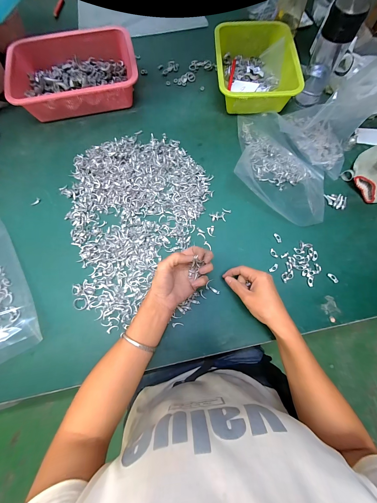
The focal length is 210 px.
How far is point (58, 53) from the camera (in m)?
0.505
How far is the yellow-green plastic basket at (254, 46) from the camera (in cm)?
56.2
